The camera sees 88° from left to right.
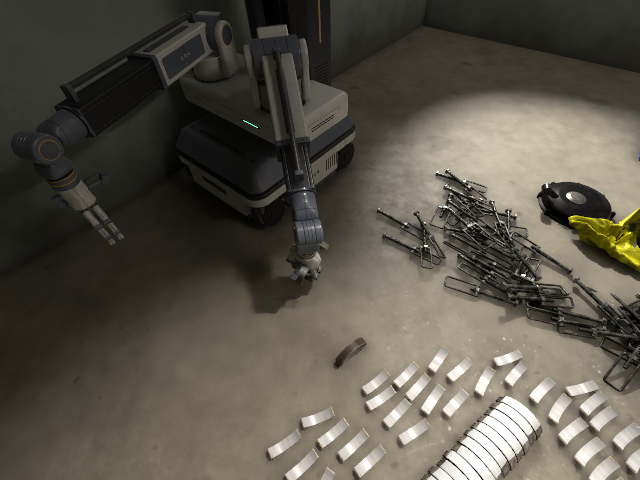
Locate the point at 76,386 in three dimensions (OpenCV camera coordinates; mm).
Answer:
(-655, 394, 886)

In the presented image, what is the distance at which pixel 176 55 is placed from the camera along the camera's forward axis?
0.937 metres

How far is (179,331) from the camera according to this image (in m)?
0.975

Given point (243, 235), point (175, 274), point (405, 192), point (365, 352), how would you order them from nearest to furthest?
1. point (365, 352)
2. point (175, 274)
3. point (243, 235)
4. point (405, 192)

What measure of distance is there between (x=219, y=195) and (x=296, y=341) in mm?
627

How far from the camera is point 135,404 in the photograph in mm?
851

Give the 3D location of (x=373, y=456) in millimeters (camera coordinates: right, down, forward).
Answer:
(122, 495, 754)

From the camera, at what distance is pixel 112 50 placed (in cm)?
106.6

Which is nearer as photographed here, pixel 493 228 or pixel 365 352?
pixel 365 352

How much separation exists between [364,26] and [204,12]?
3.972ft

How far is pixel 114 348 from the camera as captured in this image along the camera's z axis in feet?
3.116

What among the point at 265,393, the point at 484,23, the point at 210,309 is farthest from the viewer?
the point at 484,23

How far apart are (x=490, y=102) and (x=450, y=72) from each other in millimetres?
383

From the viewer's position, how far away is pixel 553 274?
1048mm

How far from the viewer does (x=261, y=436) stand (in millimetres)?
793

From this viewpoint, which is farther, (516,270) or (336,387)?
(516,270)

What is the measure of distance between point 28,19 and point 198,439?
1.186 meters

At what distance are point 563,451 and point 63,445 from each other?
1.176m

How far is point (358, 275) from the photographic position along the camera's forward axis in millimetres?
1076

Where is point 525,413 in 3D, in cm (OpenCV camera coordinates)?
(47.0, 39.7, 75.4)

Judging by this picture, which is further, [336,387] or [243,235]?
[243,235]

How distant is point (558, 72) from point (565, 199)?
1209mm

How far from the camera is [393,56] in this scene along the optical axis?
214.5 centimetres
